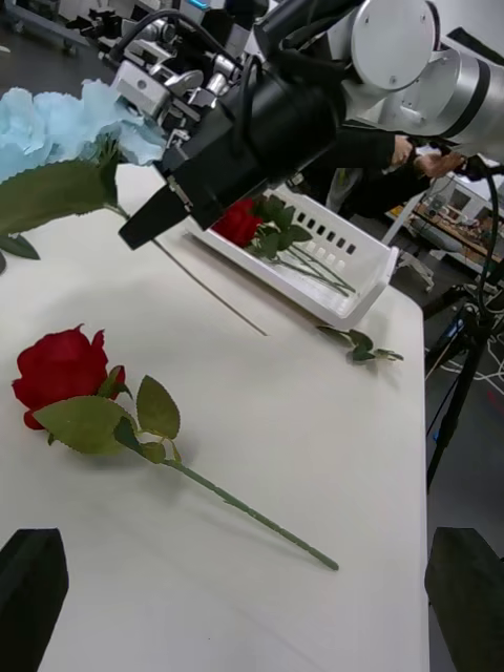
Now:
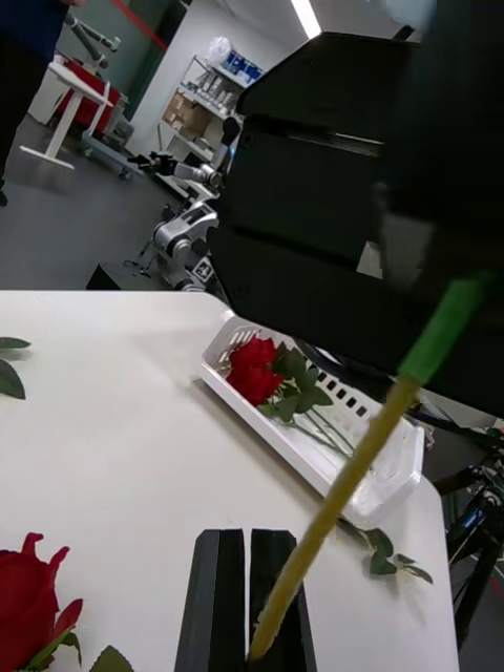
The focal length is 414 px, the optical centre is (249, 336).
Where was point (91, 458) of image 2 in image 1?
[107, 296]
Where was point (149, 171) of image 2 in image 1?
[93, 37]
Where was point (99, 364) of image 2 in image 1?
[94, 229]
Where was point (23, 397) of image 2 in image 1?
[38, 258]
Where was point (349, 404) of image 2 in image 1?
[329, 238]
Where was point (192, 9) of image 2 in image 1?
out of view
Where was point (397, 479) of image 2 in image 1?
[370, 287]
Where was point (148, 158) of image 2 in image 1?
[88, 19]
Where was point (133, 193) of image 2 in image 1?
[84, 72]
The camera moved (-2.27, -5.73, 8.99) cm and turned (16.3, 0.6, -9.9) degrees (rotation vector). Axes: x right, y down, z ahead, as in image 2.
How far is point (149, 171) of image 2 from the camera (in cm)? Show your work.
Match in image 1: (93, 37)
Lens distortion: small
With the camera's turn undone = (93, 37) rotated by (-16.3, -0.6, 9.9) degrees = (148, 170)
Disparity in x = 148 - 149 = -1 px, too small to triangulate
Estimated depth ≈ 195.7 cm
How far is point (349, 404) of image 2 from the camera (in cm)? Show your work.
Match in image 1: (329, 238)
Lens distortion: small
With the camera's turn undone = (329, 238) rotated by (-16.3, -0.6, 9.9) degrees = (328, 371)
Disparity in y = 371 - 404 = -33 px
Pixels from centre = 371 - 336 = 35 px
Depth = (focal length × move down - pixels from centre × move ahead) / disparity = (414 × (-5.73) - 35 × 8.99) / (-33) = (-2372.22 - 314.65) / (-33) = -2686.87 / (-33) = 81.4 cm
